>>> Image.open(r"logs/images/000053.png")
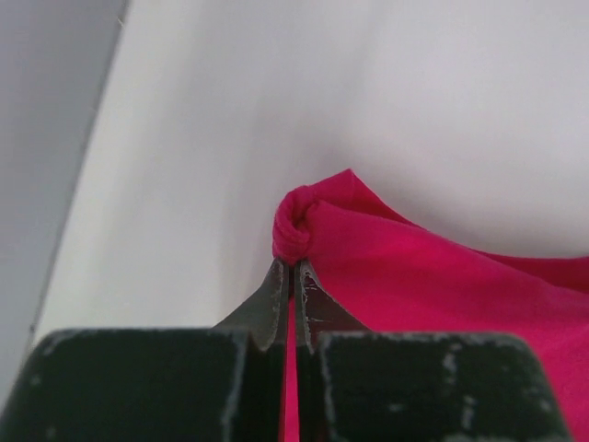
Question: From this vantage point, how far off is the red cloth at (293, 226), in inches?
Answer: 5.8 inches.

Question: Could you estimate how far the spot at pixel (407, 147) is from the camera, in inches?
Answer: 7.7 inches.

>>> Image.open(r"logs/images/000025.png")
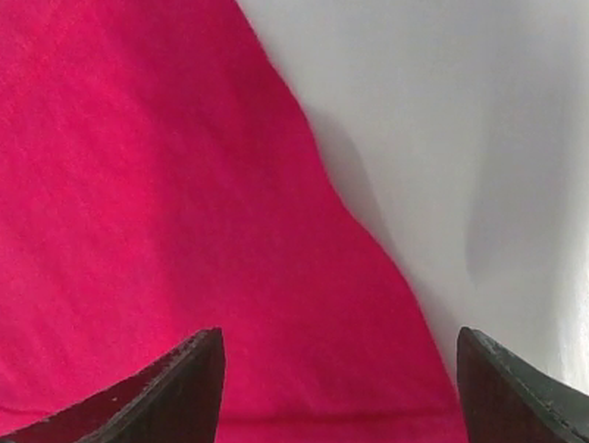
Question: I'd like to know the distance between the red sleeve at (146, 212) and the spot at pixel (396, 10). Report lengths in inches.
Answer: 3.9 inches.

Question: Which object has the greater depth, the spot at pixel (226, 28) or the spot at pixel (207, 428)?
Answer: The spot at pixel (226, 28).

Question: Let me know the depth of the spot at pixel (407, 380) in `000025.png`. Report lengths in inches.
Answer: 6.5 inches.

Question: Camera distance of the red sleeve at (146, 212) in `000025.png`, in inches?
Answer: 7.5 inches.

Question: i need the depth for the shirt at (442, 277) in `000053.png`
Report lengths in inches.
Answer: 6.9 inches.

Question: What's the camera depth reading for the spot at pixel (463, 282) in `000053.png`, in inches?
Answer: 6.9 inches.

